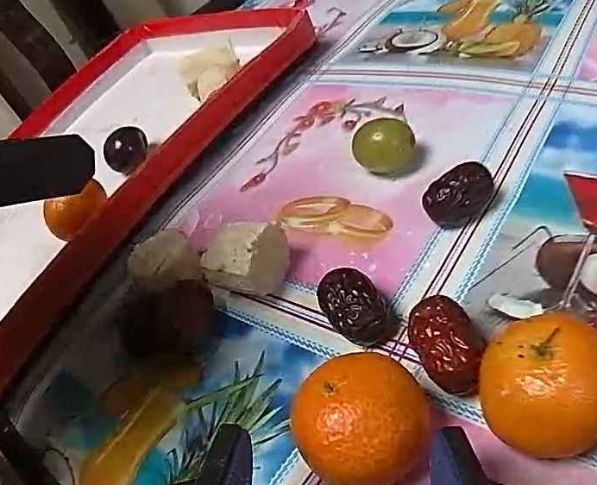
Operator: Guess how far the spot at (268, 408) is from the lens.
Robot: About 16.5 centimeters.
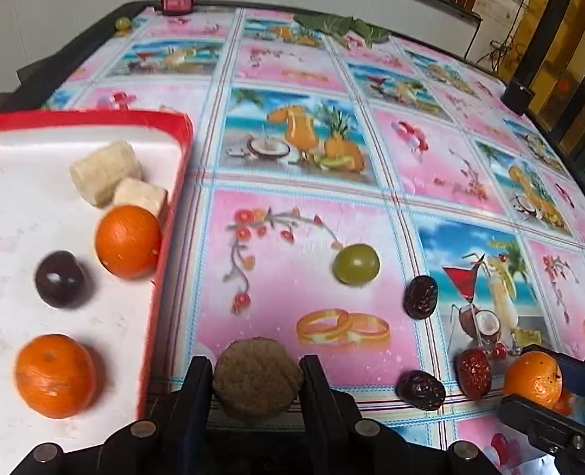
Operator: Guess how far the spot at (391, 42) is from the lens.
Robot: About 55.5 centimeters.
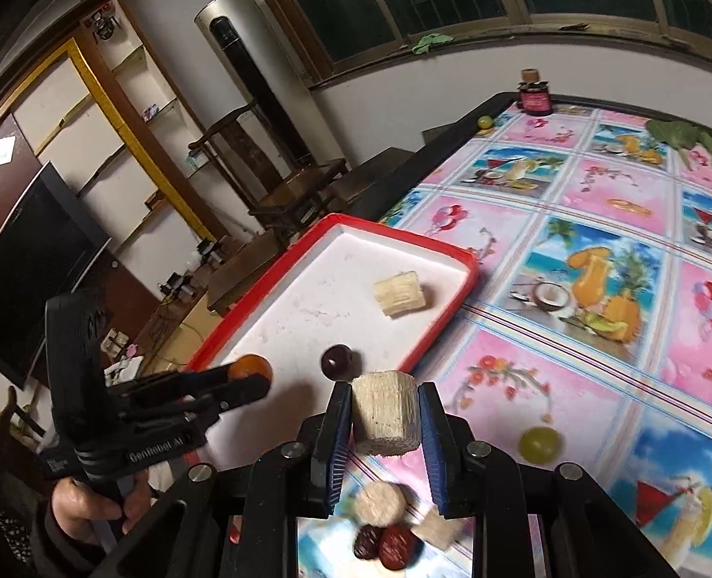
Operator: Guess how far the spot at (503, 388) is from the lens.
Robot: About 18.8 centimeters.
